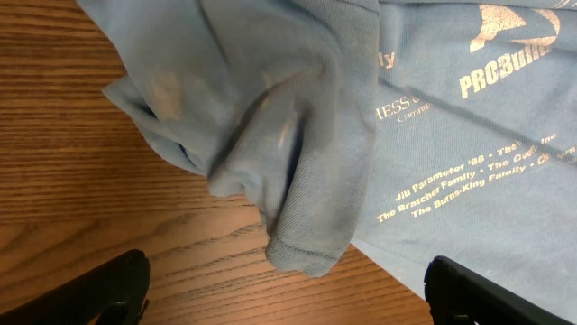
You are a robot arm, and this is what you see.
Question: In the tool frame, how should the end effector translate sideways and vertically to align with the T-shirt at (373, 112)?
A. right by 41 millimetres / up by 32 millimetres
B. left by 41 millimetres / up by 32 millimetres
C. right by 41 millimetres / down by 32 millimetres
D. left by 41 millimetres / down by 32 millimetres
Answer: A

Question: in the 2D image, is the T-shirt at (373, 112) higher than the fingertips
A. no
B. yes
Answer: B

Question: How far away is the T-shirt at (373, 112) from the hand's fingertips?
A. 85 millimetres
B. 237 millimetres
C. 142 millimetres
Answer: A

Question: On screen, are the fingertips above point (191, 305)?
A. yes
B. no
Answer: A

